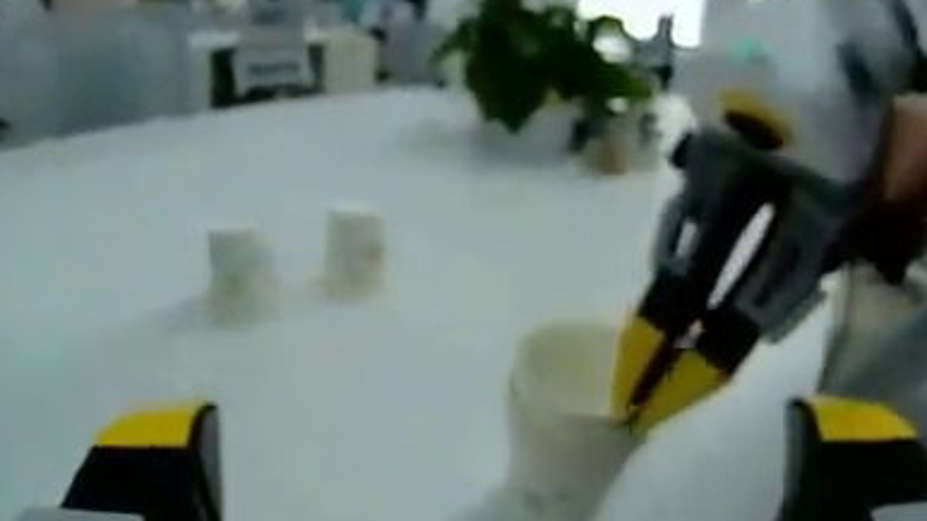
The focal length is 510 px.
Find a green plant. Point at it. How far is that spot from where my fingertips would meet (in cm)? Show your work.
Where the fingertips would meet: at (480, 388), depth: about 12.4 cm
Green plant: at (529, 56), depth: about 79.5 cm
Forward = object depth - fingertip depth = 79.5 - 12.4 = 67.1 cm
Right of the fingertips: about 6.4 cm
Down from the fingertips: about -26.4 cm
Total distance = sqrt(forward^2 + right^2 + down^2) = sqrt(67.1^2 + 6.4^2 + (-26.4)^2) = 72.4 cm
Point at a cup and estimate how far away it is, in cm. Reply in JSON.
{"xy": [572, 450], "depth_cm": 20.3}
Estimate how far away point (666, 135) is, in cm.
126.0
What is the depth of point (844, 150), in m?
0.14
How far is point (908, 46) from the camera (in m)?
0.11
